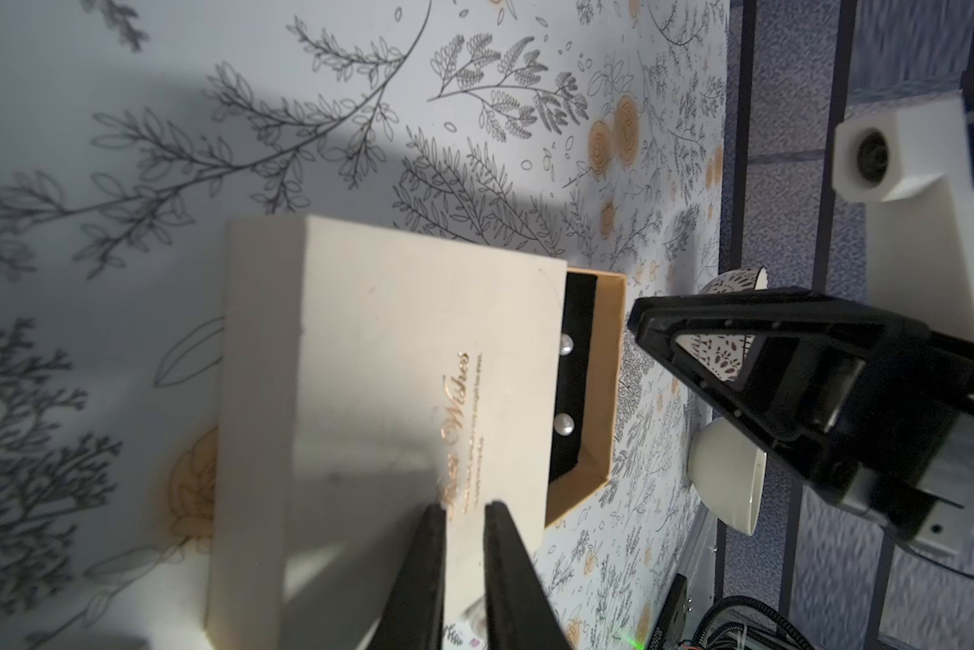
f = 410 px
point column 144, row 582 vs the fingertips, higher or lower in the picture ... lower
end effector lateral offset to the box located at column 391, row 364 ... 1.3 cm to the left
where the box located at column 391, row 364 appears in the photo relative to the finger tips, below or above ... above
